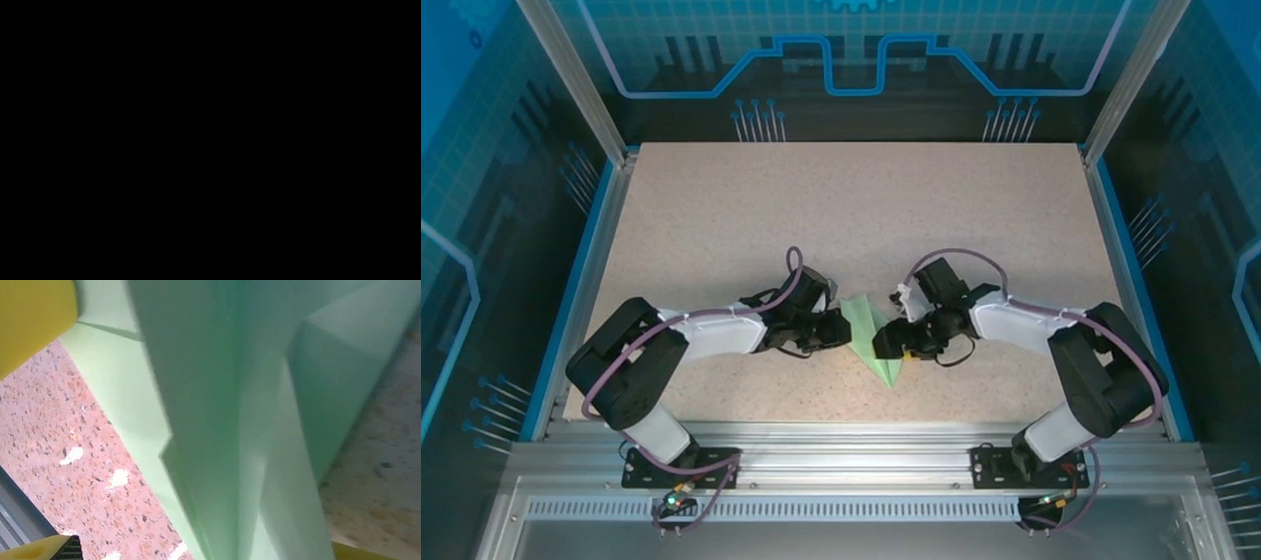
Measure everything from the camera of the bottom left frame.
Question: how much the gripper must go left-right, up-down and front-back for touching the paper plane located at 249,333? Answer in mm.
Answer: Move 19 millimetres to the right, 49 millimetres up and 33 millimetres forward.

